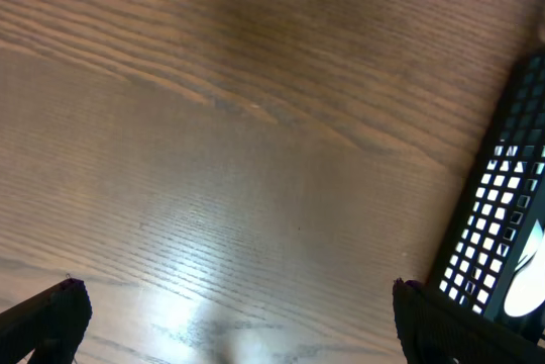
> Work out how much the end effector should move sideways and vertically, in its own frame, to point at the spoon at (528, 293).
26.6 centimetres to the right; 14.9 centimetres down
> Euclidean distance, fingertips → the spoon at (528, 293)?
34.0 centimetres
